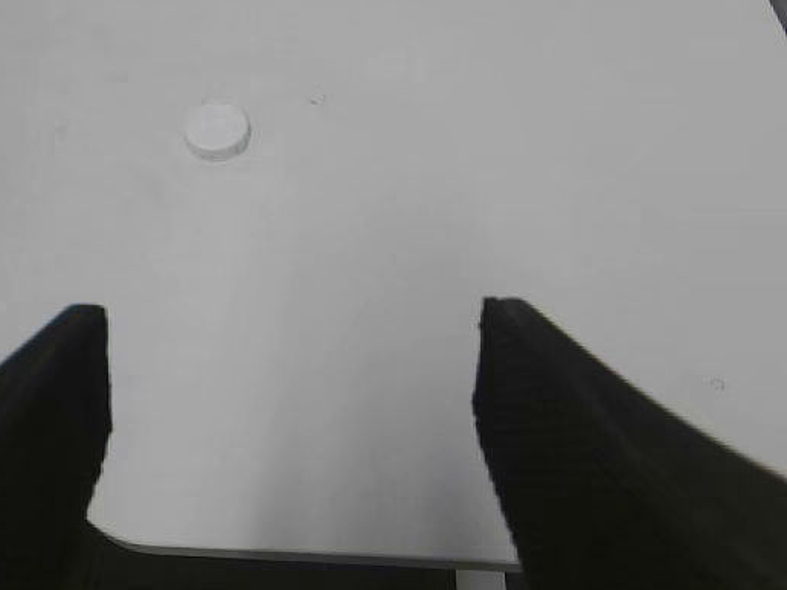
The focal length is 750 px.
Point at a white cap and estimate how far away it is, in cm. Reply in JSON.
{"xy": [215, 128], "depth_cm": 45.6}
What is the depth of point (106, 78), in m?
0.492
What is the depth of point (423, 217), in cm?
42.0
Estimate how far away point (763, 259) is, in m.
0.400
